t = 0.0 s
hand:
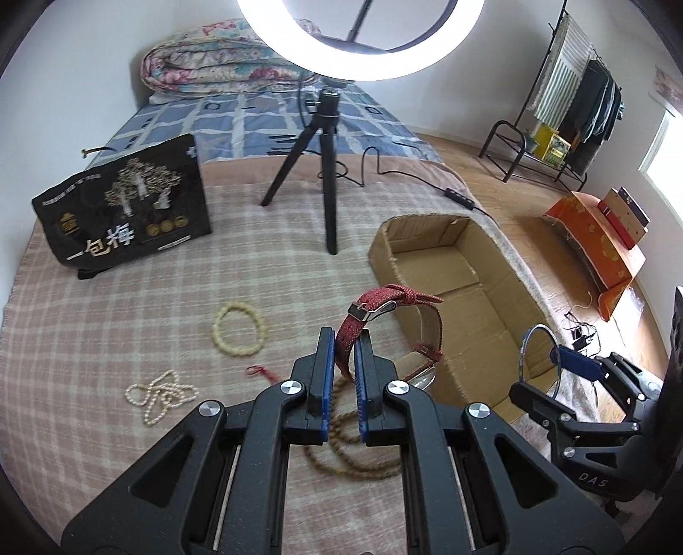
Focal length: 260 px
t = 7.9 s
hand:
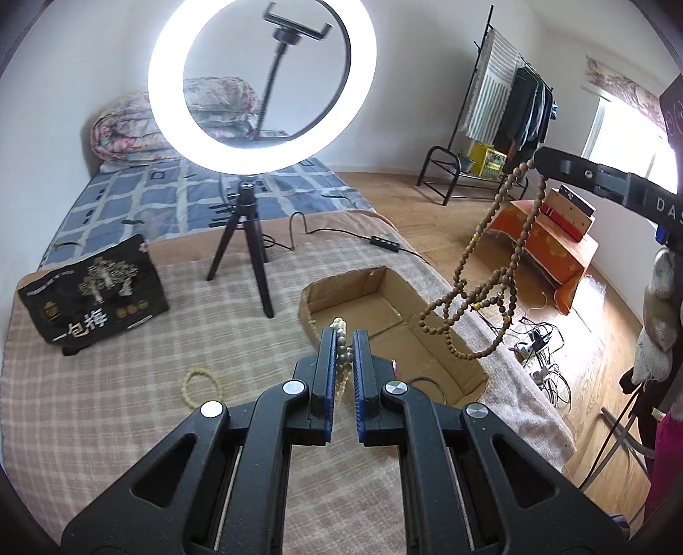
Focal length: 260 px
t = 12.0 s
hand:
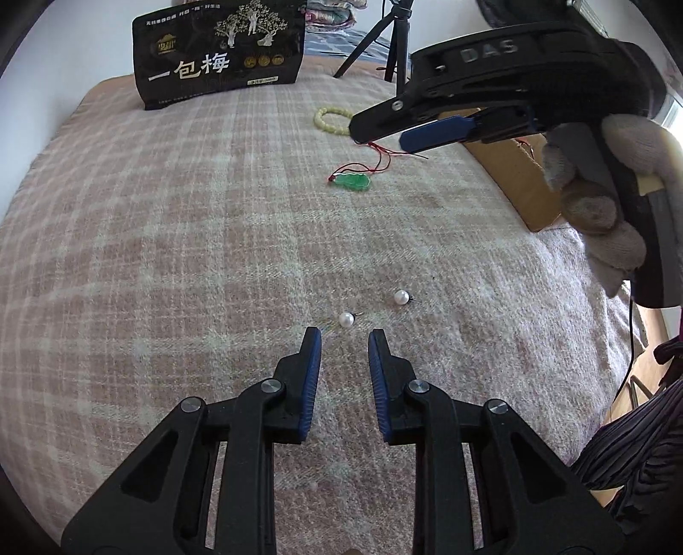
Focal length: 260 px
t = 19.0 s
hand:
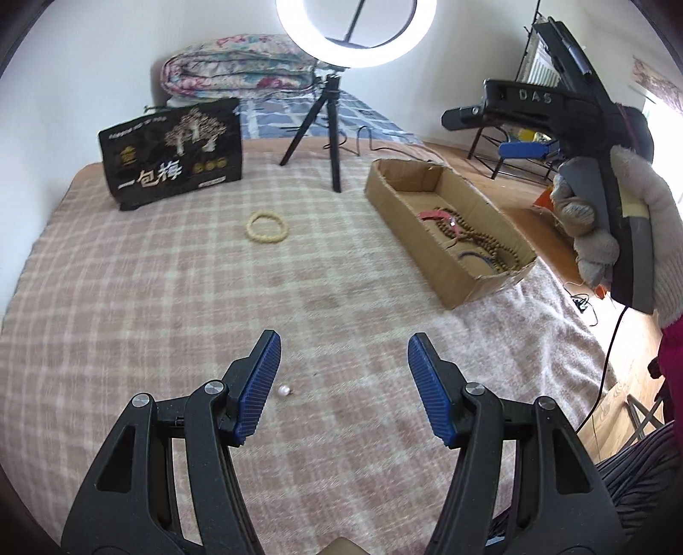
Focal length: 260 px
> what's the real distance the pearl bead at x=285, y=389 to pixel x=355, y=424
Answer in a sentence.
It's about 66 mm.
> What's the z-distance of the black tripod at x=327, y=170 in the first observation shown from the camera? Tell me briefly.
Maybe 298 mm.
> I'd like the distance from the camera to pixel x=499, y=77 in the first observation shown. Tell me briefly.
1328 mm from the camera.
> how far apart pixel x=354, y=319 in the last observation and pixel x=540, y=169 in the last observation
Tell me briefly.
Around 3196 mm, point to point.
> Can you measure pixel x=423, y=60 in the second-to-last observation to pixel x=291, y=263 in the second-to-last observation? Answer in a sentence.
The distance is about 130 mm.
